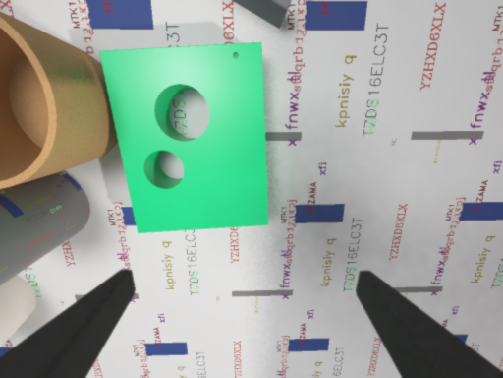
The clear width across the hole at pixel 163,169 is 3 cm.
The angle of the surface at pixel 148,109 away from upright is 89 deg.
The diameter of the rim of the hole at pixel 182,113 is 4 cm.
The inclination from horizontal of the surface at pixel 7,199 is 90 deg.
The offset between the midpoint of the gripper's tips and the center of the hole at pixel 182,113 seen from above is 7 cm.
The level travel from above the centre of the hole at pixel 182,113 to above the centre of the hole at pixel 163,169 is 5 cm.
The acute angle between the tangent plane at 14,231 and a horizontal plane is 90 deg.
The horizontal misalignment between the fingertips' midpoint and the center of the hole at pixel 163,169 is 7 cm.
